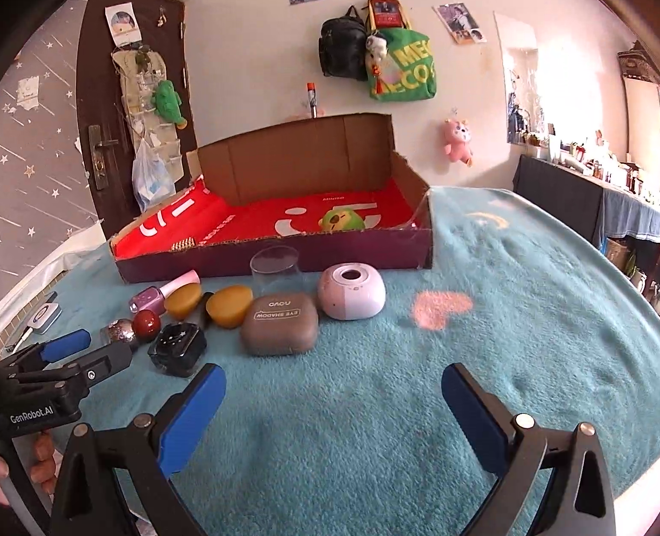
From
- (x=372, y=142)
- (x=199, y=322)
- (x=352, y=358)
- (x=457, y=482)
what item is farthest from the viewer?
(x=372, y=142)

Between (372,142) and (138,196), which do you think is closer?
(372,142)

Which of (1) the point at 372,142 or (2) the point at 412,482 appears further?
(1) the point at 372,142

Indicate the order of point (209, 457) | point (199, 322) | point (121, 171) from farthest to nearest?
point (121, 171), point (199, 322), point (209, 457)

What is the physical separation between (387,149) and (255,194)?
0.25 metres

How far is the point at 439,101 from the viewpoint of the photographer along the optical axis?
3.446 ft

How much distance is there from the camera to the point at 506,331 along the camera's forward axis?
0.457 ft

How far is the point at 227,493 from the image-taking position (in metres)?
0.07

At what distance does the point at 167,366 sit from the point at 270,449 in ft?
0.29

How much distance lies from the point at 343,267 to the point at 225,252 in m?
0.11

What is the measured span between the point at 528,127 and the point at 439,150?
62.1cm

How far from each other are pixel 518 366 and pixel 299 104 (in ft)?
4.52

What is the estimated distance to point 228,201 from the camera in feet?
1.52

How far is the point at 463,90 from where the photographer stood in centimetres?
99.5

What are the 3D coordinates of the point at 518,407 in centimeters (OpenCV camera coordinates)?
(9.5, 6.8, 9.2)

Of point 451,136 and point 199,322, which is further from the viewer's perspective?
point 451,136

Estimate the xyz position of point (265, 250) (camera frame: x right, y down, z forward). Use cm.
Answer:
(-5.1, -1.5, 20.6)

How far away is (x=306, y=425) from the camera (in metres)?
0.11

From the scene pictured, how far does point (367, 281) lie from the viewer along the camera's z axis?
0.17 meters

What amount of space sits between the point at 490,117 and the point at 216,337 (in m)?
1.54

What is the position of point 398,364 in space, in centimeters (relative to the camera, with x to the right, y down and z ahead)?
(3.8, 5.3, 13.4)

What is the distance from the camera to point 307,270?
0.753 feet

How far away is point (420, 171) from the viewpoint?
1.25 meters
